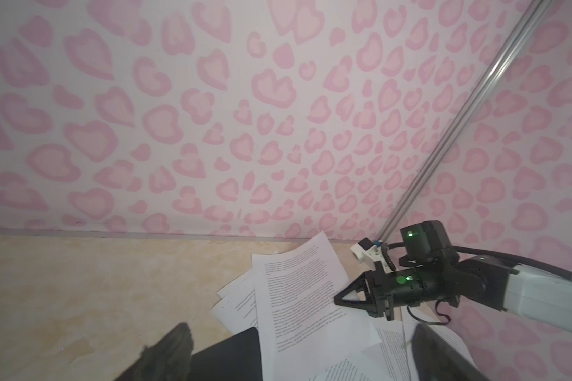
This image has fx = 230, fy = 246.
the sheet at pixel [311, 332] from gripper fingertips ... 43.2 centimetres
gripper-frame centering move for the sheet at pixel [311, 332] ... 3.0 centimetres to the right, 34.9 centimetres down
